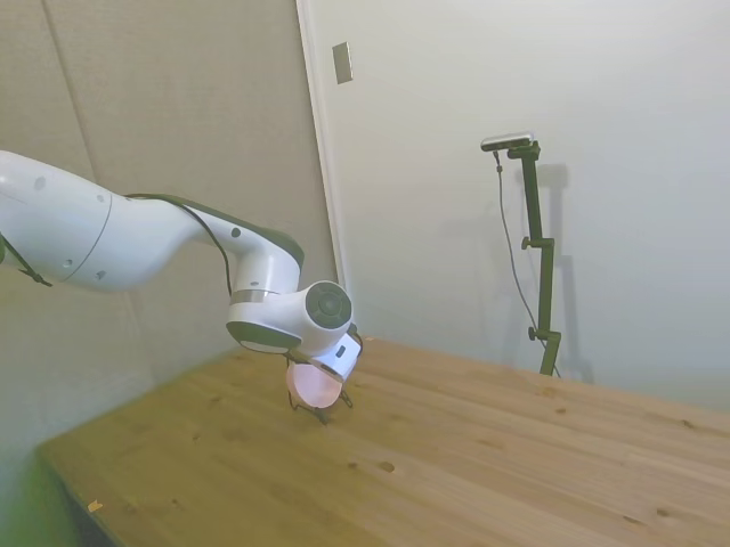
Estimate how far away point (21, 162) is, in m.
0.41
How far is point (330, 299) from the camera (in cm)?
62.2
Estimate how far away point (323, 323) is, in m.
0.61
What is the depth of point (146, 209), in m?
0.51
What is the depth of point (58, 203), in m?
0.42
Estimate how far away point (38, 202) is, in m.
0.41
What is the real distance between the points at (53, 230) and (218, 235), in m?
0.21
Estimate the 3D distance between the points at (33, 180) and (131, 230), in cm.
9.4
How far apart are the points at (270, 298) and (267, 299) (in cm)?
0.5
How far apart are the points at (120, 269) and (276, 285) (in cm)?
21.8
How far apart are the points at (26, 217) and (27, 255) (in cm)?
3.9
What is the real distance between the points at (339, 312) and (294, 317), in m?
0.06
